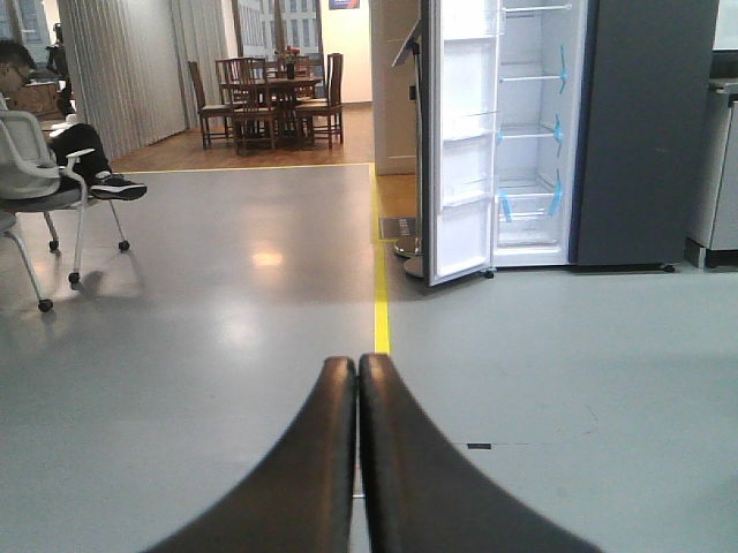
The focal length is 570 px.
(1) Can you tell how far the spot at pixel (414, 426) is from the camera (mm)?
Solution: 86 mm
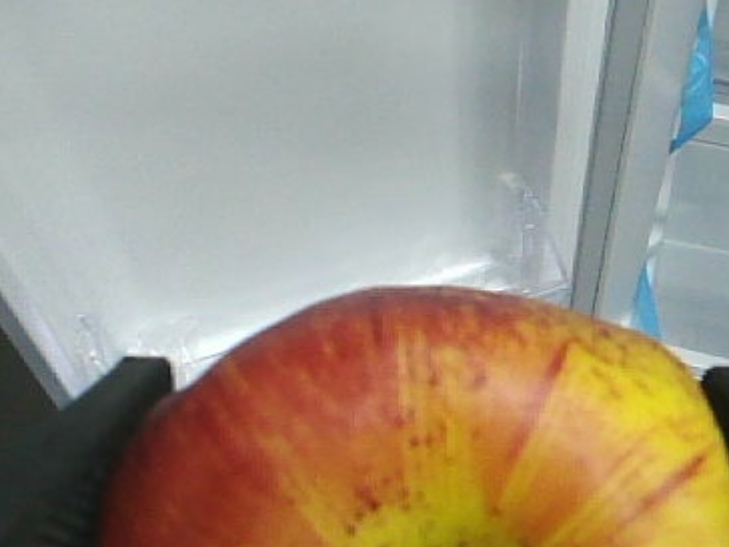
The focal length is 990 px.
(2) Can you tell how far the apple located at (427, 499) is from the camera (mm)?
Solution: 91 mm
